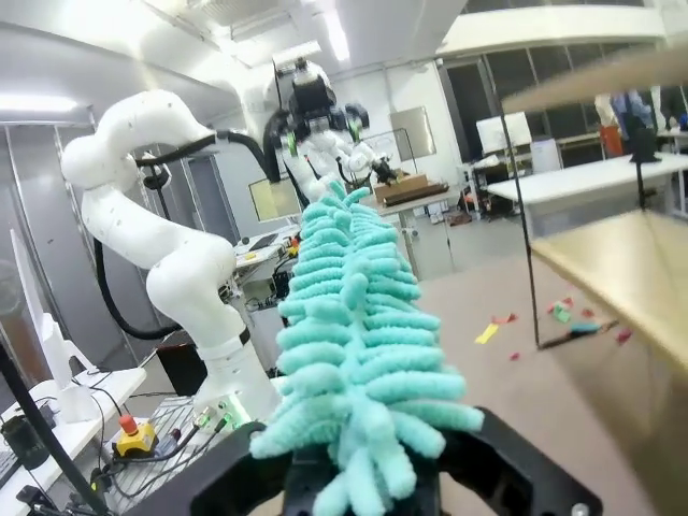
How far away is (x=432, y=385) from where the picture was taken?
0.306ft

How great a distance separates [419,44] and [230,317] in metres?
5.089

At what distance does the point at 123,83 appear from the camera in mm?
3075

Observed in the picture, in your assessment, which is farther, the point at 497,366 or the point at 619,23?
the point at 619,23

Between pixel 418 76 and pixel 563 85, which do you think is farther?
pixel 418 76

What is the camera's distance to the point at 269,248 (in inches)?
95.33

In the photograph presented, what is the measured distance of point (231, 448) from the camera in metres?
0.091

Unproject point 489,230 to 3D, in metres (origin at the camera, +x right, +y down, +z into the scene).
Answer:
(1.708, -0.448, 4.354)

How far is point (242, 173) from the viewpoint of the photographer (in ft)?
18.137

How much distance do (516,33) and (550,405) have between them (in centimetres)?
618.2

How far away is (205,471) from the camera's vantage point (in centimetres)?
8.4

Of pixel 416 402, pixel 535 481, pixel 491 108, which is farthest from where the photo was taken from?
pixel 491 108

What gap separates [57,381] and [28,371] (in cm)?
236.2

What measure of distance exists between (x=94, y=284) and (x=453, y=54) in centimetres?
599.4

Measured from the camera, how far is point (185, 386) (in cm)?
215.3

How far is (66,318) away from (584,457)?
146.34 inches

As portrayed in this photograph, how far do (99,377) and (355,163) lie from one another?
182.2 cm

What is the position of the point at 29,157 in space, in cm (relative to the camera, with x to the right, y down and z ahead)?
(-279.0, -98.0, 249.9)

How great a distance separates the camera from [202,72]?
136.18 inches

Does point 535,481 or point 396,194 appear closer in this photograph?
point 535,481

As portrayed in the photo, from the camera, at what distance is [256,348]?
2460mm

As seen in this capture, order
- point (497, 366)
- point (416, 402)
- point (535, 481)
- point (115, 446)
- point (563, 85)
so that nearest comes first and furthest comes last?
point (535, 481), point (416, 402), point (563, 85), point (497, 366), point (115, 446)

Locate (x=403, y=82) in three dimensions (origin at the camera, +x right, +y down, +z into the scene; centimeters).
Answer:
(92.9, -296.4, 563.4)
